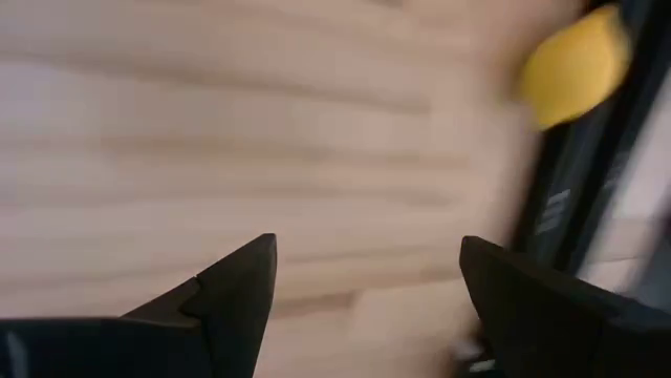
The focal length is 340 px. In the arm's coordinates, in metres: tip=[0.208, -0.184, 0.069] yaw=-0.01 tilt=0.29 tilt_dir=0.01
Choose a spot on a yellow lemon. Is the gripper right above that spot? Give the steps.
Yellow lemon: pixel (578, 69)
Going straight down, the gripper lands at: (308, 176)
Error right in the picture ~ 0.140 m
Error up in the picture ~ 0.054 m
Picture right, in the arm's axes = (cos(yaw), sin(yaw)) = (cos(-0.01), sin(-0.01)) = (1.000, -0.010)
Picture up, in the arm's axes = (-sin(yaw), cos(yaw)) = (0.010, 1.000)
Move = error right * picture right + error up * picture up = 0.140 * (1.000, -0.010) + 0.054 * (0.010, 1.000) = (0.141, 0.053) m
Goal = tip + move = (0.208, -0.184) + (0.141, 0.053) = (0.349, -0.131) m
Distance to move = sqrt(0.141**2 + 0.053**2) = 0.151 m
Lined up (within 0.02 m)? 0.151 >= 0.02, so no
